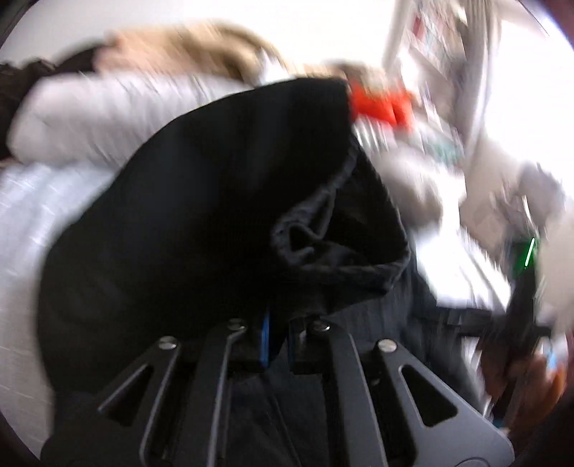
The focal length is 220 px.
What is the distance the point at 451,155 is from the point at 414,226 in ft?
1.770

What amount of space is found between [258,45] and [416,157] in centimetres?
66.7

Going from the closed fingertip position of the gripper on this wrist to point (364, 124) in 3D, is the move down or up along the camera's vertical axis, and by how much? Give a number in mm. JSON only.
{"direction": "up", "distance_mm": 438}

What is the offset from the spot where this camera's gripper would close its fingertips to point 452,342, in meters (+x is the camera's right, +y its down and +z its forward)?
(0.207, 0.099, 0.043)

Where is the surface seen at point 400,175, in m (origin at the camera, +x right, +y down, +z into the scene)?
(0.303, -0.134, 0.475)

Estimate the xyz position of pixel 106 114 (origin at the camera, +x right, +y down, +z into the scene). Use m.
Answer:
(-0.343, -0.230, 0.292)

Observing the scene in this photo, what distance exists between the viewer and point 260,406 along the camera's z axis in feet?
0.559

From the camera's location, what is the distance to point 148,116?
326 millimetres

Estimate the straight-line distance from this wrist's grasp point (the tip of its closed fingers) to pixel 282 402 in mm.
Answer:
152

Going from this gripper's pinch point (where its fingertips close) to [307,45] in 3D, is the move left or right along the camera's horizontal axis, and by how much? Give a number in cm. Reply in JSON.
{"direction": "right", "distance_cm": 15.7}

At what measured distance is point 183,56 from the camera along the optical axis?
1.721 feet

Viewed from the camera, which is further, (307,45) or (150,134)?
(307,45)

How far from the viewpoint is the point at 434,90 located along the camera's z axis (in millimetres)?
1439

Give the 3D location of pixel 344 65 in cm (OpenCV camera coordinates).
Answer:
(40.6, -99.9, 103.2)

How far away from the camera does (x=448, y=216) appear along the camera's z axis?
37.3 cm

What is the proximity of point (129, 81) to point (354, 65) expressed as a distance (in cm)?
118.8

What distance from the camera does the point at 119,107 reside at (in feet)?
0.995

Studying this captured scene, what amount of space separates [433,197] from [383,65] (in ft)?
4.589

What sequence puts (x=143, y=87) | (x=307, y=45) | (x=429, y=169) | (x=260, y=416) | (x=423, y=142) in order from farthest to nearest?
1. (x=307, y=45)
2. (x=423, y=142)
3. (x=429, y=169)
4. (x=143, y=87)
5. (x=260, y=416)

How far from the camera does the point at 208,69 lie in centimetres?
57.6

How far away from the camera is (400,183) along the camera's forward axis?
0.447 m

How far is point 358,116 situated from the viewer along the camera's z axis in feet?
2.636

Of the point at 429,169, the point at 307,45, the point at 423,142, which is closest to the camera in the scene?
the point at 429,169

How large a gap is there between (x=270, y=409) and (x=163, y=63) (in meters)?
0.881

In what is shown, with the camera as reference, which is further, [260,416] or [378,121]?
[378,121]

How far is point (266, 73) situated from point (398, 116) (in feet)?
1.935

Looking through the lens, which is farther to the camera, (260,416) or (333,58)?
(333,58)
